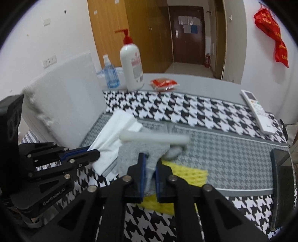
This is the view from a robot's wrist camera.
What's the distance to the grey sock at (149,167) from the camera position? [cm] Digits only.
10.8
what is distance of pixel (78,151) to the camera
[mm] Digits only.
139
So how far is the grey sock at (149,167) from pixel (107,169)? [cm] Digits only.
8.8
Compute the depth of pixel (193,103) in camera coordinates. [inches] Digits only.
10.3
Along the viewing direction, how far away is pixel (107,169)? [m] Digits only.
0.160
